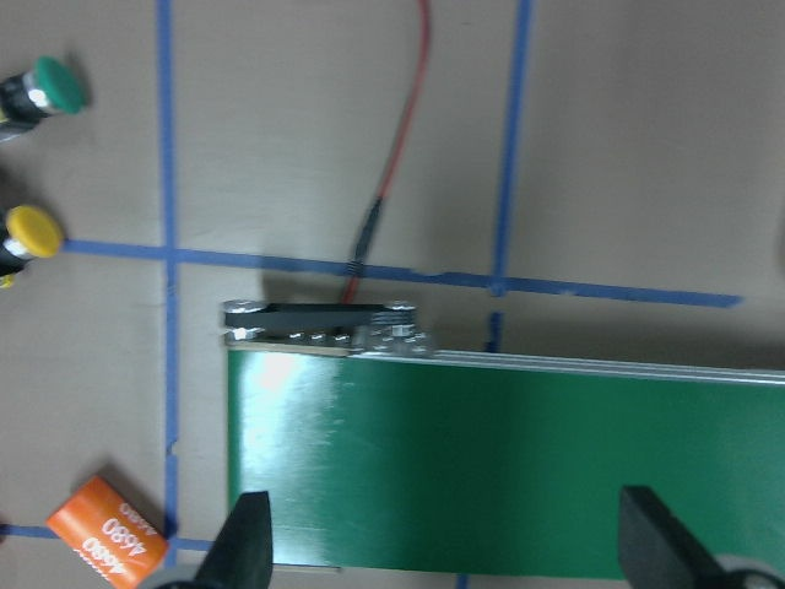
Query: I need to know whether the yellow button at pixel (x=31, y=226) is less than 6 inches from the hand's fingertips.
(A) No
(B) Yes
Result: A
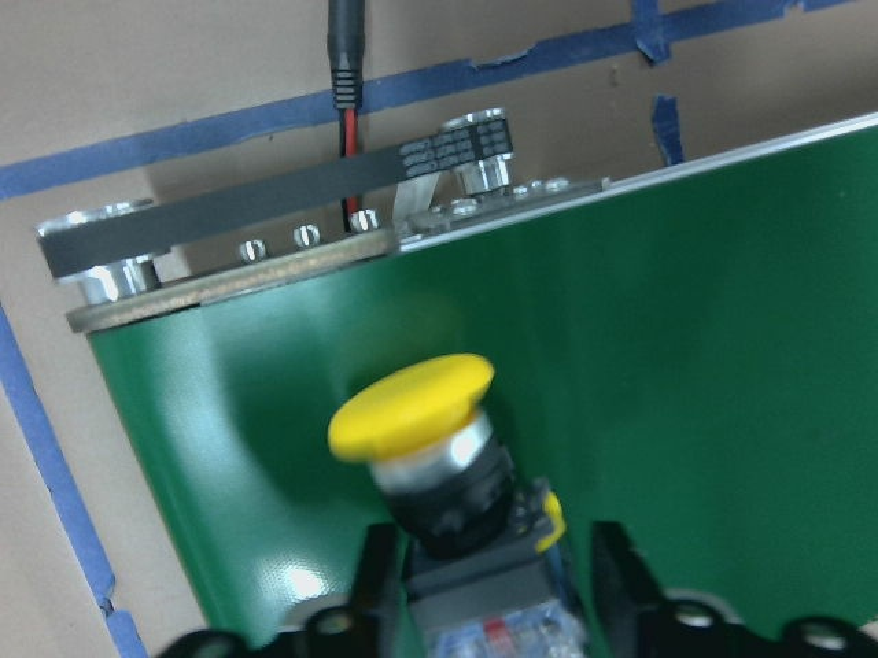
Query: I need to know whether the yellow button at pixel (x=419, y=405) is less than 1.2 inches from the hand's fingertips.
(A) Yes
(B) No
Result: B
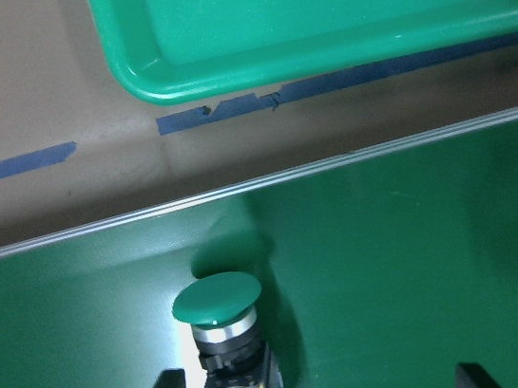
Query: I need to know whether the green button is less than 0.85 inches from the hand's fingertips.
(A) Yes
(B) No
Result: B
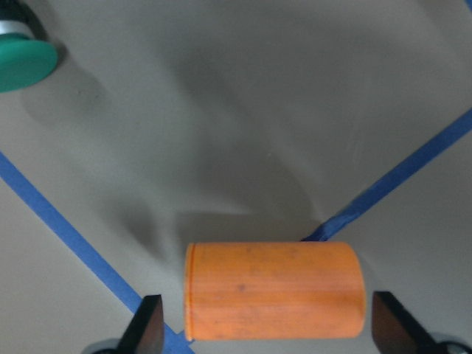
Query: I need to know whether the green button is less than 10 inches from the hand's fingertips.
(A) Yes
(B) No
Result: A
